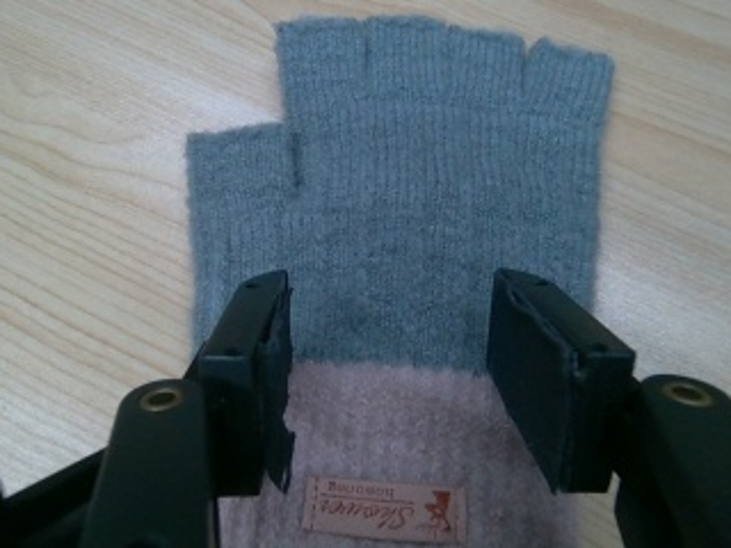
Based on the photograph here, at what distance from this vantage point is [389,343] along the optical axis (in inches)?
4.31

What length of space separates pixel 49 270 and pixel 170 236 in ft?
0.114

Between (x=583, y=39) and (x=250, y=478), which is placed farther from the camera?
(x=583, y=39)

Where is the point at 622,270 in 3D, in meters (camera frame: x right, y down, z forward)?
(0.068, -0.001, 0.133)

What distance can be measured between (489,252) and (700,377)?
63 mm

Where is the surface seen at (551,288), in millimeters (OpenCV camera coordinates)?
(33, 3, 90)

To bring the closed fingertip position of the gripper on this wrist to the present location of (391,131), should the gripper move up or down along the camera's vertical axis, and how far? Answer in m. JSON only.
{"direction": "up", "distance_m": 0.049}

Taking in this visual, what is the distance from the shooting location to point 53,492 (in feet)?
0.192

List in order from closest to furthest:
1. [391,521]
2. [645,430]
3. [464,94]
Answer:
[645,430] → [391,521] → [464,94]

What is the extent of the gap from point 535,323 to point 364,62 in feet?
0.342

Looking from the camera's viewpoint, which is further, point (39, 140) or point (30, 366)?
point (39, 140)

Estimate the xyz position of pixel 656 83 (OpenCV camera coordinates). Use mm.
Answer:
(87, -57, 151)

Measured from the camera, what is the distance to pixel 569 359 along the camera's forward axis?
7.0 cm

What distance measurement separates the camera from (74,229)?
138 mm

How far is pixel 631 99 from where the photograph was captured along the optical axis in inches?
5.87

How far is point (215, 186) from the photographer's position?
13.9 cm

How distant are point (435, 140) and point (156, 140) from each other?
83 millimetres

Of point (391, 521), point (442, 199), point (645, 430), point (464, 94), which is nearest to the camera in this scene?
point (645, 430)

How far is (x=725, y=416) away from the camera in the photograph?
6.2 cm

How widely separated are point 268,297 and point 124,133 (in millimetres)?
95

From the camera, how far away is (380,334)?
0.110 metres

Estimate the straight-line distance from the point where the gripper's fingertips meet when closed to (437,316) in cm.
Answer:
1.1

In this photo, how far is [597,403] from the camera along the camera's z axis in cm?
6.9

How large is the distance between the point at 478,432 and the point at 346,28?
0.124 metres

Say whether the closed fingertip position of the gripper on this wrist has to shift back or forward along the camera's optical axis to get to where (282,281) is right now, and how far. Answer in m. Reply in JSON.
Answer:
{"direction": "back", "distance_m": 0.019}

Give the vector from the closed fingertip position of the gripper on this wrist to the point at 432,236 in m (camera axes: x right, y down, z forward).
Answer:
(0.011, -0.017, 0.005)

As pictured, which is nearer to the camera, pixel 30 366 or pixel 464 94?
pixel 30 366
